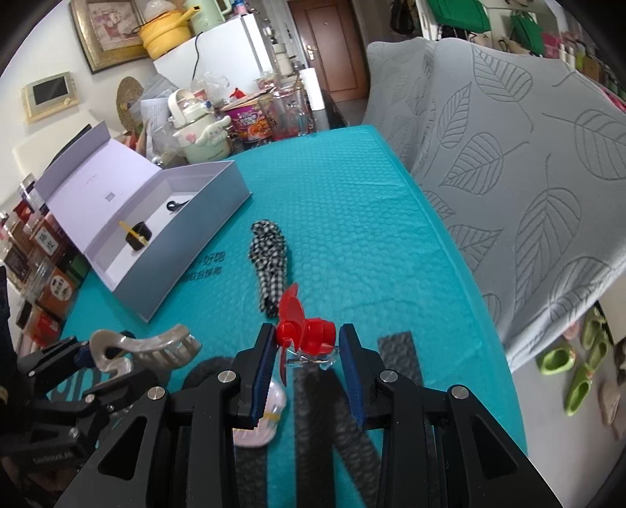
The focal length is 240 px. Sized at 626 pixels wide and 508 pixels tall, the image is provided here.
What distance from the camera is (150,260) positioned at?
0.21 metres

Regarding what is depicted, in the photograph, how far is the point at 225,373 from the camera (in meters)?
0.08

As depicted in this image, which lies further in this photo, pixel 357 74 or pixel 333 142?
pixel 357 74

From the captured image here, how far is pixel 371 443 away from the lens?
111 mm

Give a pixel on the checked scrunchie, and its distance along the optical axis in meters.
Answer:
(270, 254), 0.205 meters

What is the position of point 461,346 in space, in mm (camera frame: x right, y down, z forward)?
(100, 52, 128)

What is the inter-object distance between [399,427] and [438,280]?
0.14 meters

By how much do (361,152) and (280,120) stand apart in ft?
0.58

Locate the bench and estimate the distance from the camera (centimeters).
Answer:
(352, 219), 23.3 centimeters

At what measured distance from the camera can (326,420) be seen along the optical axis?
0.13 m

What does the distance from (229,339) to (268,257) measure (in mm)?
77

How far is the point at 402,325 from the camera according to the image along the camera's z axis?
15.4cm

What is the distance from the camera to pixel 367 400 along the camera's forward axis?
6.9 centimetres

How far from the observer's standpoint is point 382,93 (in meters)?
0.63

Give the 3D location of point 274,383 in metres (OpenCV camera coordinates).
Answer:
(-0.022, 0.077, 0.146)

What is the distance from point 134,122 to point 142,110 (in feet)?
0.33

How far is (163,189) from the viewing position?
39.3 centimetres

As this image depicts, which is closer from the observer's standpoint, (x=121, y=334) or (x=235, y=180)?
(x=121, y=334)

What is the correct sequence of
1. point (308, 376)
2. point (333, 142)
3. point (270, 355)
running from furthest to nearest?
1. point (333, 142)
2. point (308, 376)
3. point (270, 355)

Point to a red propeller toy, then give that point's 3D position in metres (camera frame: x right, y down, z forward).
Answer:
(303, 330), at (-0.002, 0.031, 0.113)
